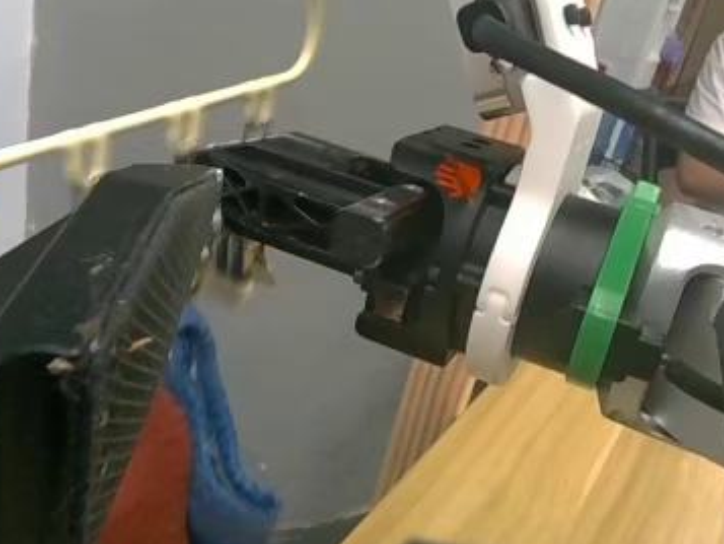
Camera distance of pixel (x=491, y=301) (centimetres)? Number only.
20.1

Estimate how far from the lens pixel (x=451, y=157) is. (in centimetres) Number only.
21.2

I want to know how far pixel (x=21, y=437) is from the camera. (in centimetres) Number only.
6.5

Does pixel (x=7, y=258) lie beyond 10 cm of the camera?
No

